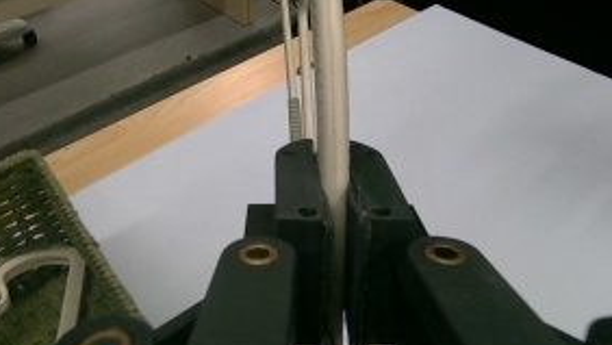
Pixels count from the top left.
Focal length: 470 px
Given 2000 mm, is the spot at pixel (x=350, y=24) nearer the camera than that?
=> yes
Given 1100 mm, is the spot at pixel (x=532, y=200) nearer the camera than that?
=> yes
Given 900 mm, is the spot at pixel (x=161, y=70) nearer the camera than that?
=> no
